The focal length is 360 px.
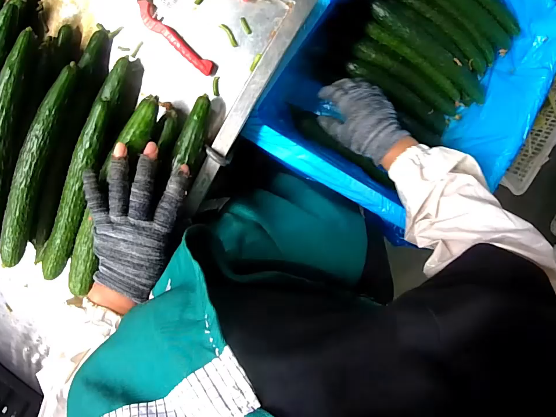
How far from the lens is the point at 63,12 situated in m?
0.33

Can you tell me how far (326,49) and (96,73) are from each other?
0.36m

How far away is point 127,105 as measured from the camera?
0.36 m

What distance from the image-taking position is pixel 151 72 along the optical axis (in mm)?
369

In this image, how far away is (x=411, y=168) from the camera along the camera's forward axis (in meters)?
0.39

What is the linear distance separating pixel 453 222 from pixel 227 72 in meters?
0.30

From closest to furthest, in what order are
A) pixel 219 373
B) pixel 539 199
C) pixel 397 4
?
1. pixel 219 373
2. pixel 397 4
3. pixel 539 199

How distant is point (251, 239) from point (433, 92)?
15.85 inches

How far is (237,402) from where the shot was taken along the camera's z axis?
0.530 ft

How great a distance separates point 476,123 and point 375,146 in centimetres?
25.5

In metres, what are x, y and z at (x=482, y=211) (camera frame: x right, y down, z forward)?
(0.211, 0.009, 0.327)

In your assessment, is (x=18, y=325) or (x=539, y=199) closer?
(x=18, y=325)

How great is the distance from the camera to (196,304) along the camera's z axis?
21.1cm

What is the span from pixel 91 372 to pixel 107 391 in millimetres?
36

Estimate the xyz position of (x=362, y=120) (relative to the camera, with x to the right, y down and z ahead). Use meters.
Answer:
(0.105, -0.108, 0.426)

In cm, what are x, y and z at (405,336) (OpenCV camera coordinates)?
(7.3, 7.8, 19.4)

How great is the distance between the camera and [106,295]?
32.7cm

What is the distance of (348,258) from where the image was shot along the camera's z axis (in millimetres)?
364

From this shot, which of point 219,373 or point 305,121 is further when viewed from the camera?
point 305,121

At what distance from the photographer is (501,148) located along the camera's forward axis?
1.471 ft

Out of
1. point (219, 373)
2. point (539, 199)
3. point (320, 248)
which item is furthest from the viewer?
point (539, 199)

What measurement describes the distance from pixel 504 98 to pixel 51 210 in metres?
0.68
